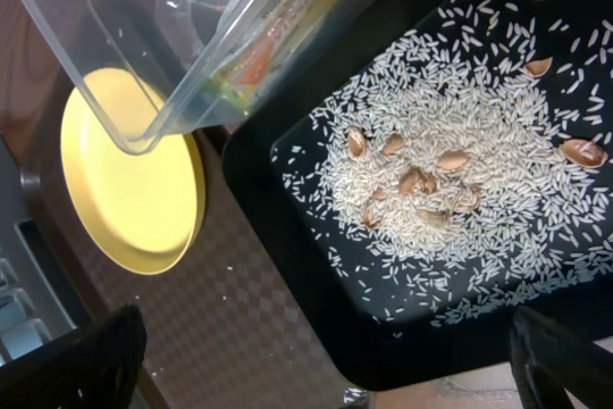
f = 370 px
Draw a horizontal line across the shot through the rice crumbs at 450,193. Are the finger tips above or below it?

below

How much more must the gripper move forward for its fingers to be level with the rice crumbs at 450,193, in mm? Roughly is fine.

~125 millimetres

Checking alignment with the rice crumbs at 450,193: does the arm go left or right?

right

